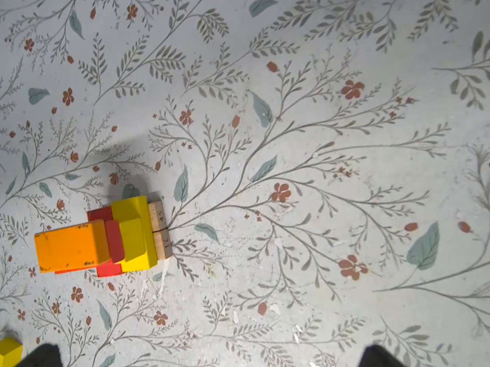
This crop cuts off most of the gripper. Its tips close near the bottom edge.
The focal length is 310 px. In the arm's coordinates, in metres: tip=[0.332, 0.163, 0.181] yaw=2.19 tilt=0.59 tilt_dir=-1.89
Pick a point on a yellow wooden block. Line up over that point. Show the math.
Yellow wooden block: pixel (4, 353)
Spot straight below the gripper: (283, 252)
Gap right in the image ≈ -0.311 m
Gap up in the image ≈ -0.126 m
Image right, in the arm's axes = (cos(yaw), sin(yaw)) = (cos(2.19), sin(2.19)) = (-0.580, 0.814)
Image up, in the arm's axes = (-sin(yaw), cos(yaw)) = (-0.814, -0.580)
Move = gap right × image right + gap up × image up = -0.311 × (-0.580, 0.814) + (-0.126) × (-0.814, -0.580) = (0.283, -0.180) m
New position = tip + move = (0.332, 0.163) + (0.283, -0.180) = (0.615, -0.017) m
Length of the move = √(0.283² + (-0.180)²) = 0.335 m
Lined up before moving (within 0.02 m)? 0.335 ≥ 0.02, so no
